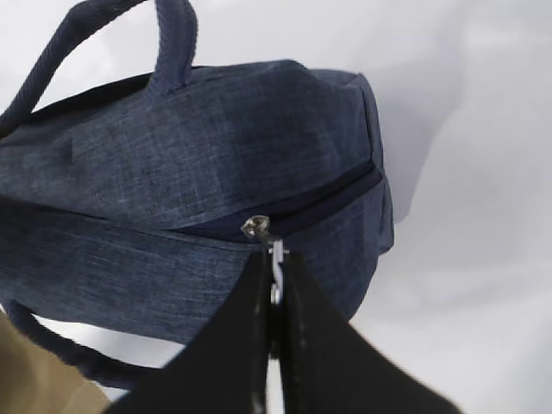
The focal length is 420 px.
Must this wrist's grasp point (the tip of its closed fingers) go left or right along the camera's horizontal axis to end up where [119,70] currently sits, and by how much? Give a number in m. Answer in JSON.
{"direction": "left", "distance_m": 0.177}

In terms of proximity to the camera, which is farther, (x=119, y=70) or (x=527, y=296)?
(x=119, y=70)

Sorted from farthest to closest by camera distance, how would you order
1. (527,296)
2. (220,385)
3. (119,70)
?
(119,70), (527,296), (220,385)

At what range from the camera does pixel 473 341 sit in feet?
1.050

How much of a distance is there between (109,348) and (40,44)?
379 millimetres

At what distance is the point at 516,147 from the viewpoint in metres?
0.328

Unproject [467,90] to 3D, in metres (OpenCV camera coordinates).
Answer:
(0.154, -0.081, 0.346)

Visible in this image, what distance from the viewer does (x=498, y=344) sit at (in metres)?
0.314

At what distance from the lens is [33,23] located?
0.542 meters

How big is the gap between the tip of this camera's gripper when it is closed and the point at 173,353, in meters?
0.321

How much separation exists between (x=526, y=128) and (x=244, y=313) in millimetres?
321

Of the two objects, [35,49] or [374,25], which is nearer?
[374,25]

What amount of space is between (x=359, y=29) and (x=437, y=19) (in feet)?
0.217

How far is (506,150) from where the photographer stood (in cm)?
33.0

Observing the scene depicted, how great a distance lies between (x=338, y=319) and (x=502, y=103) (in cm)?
31.6

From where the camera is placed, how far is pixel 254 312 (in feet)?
0.280

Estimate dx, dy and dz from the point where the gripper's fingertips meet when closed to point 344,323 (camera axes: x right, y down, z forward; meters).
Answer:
(0.014, 0.000, -0.039)

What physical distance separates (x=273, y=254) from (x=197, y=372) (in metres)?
0.051

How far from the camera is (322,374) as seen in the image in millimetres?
65

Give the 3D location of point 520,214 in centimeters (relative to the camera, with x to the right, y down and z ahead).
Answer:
(18.3, 1.7, 32.2)

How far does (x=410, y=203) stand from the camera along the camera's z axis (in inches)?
13.80

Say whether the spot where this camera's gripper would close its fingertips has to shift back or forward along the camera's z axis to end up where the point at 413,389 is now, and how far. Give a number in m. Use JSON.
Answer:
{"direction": "back", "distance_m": 0.060}

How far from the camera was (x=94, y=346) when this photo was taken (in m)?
0.428

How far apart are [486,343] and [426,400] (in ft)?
0.999

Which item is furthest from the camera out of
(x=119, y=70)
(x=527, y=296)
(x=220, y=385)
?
(x=119, y=70)

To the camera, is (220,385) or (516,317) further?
(516,317)

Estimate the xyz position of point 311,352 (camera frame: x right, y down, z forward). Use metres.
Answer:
(0.006, 0.027, 0.072)
